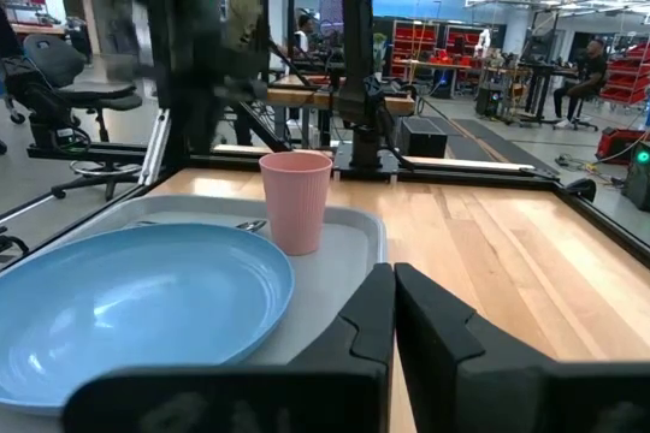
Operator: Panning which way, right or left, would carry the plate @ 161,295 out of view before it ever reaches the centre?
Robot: right
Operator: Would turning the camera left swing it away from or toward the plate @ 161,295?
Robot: toward
